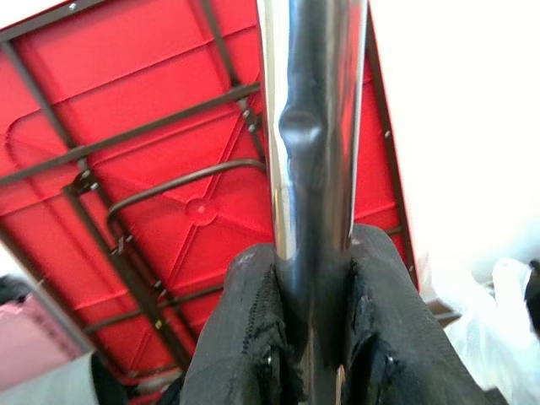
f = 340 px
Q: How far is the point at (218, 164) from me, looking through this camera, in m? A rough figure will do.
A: 0.66 m
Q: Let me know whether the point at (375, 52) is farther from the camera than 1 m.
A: Nope
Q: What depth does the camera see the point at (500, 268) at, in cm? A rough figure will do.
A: 80 cm
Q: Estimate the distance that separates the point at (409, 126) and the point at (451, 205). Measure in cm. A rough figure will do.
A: 25 cm
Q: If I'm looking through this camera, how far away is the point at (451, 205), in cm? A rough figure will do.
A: 88 cm
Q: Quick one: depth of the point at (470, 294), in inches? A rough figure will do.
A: 31 in
